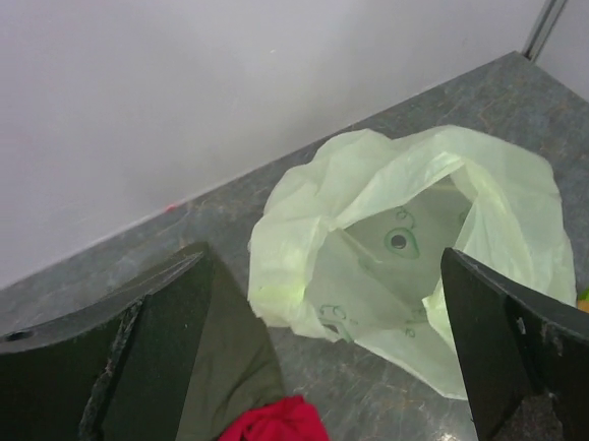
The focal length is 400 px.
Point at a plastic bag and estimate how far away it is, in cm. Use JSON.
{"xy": [408, 213], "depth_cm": 57.5}
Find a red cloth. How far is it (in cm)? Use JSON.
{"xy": [286, 427], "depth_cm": 43.4}
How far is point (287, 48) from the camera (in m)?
0.516
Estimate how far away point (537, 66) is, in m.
0.859
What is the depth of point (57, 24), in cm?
35.7
